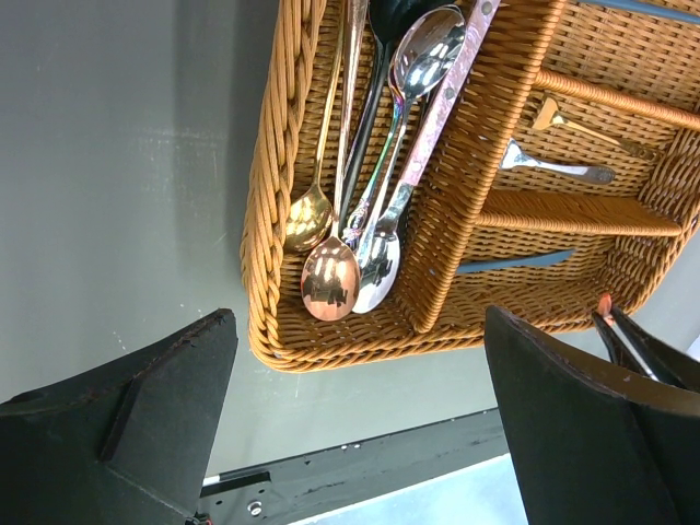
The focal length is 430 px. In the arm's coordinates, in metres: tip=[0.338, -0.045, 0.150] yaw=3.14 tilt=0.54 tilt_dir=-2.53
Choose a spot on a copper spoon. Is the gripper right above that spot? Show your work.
Copper spoon: pixel (331, 270)
Going straight down, the gripper lands at: (289, 225)
Gap right in the image ≈ 0.031 m
Gap up in the image ≈ -0.052 m
Image right, in the arm's axes = (cos(yaw), sin(yaw)) = (cos(3.14), sin(3.14)) = (-1.000, 0.002)
Image up, in the arm's axes = (-sin(yaw), cos(yaw)) = (-0.002, -1.000)
Move = gap right × image right + gap up × image up = 0.031 × (-1.000, 0.002) + (-0.052) × (-0.002, -1.000) = (-0.031, 0.052) m
Target = tip + move = (0.338, -0.045) + (-0.031, 0.052) = (0.307, 0.007) m
Distance to move = √((-0.031)² + 0.052²) = 0.061 m
Lined up (within 0.02 m)? 0.061 ≥ 0.02, so no
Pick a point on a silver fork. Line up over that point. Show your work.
Silver fork: pixel (588, 174)
Going straight down, the gripper lands at: (289, 225)
Gap right in the image ≈ 0.272 m
Gap up in the image ≈ -0.036 m, after correcting for the viewing angle (in raw pixels, the point is above the landing spot)
Image right, in the arm's axes = (cos(yaw), sin(yaw)) = (cos(3.14), sin(3.14)) = (-1.000, 0.002)
Image up, in the arm's axes = (-sin(yaw), cos(yaw)) = (-0.002, -1.000)
Move = gap right × image right + gap up × image up = 0.272 × (-1.000, 0.002) + (-0.036) × (-0.002, -1.000) = (-0.272, 0.037) m
Target = tip + move = (0.338, -0.045) + (-0.272, 0.037) = (0.066, -0.008) m
Distance to move = √((-0.272)² + 0.037²) = 0.275 m
Lined up already (within 0.02 m)? 0.275 ≥ 0.02, so no
